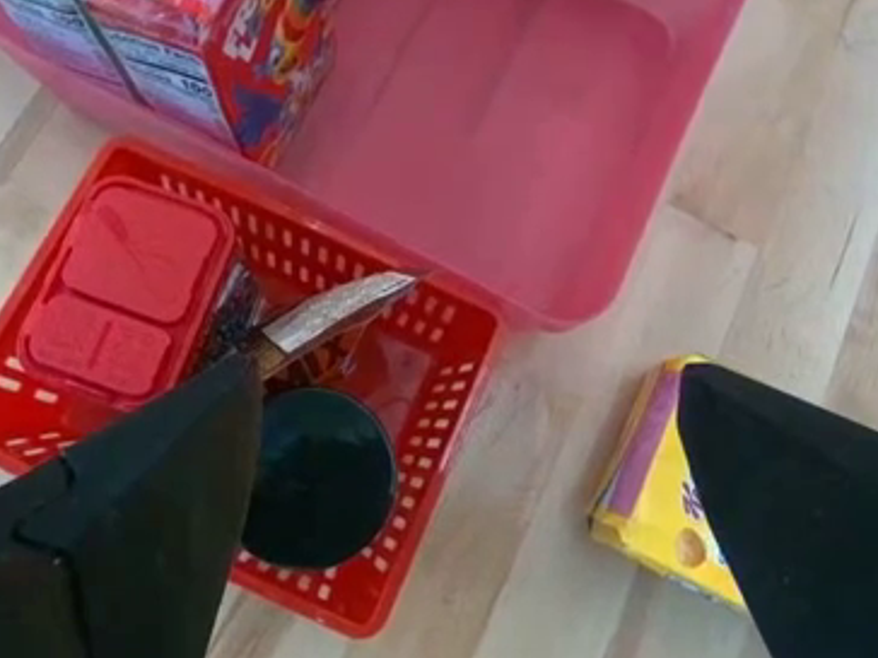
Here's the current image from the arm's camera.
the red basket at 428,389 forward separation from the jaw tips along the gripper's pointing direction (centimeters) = 16.9
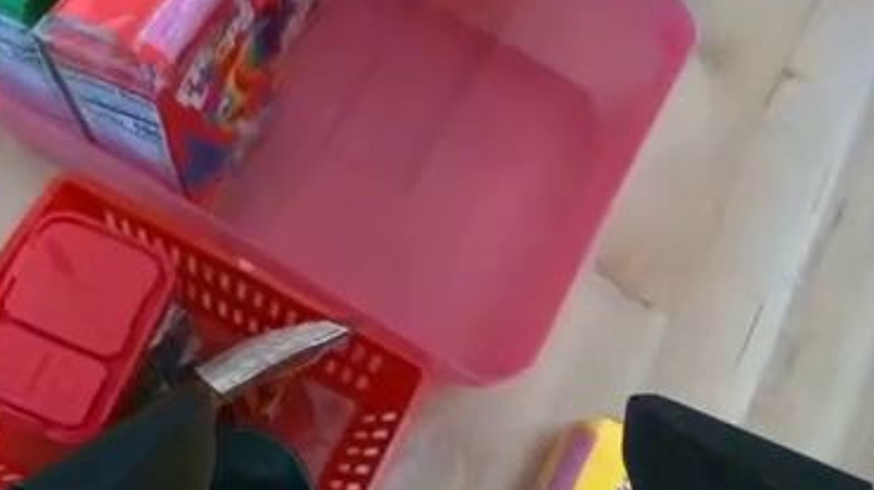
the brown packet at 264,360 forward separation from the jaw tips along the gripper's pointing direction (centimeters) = 10.3
